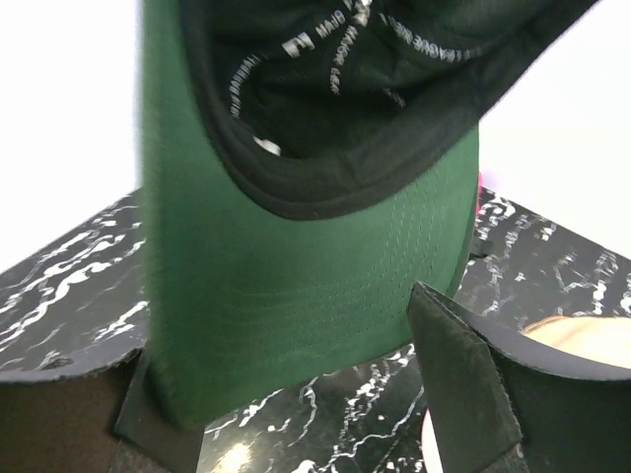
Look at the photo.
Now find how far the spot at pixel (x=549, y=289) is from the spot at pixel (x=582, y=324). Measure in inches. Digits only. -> 11.3
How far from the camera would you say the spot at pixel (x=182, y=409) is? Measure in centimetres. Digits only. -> 9.9
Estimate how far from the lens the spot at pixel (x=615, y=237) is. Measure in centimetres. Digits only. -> 55.1
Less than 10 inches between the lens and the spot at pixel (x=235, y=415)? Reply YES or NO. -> NO
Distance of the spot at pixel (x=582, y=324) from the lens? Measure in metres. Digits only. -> 0.275
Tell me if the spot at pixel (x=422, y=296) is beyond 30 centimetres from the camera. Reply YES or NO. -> NO
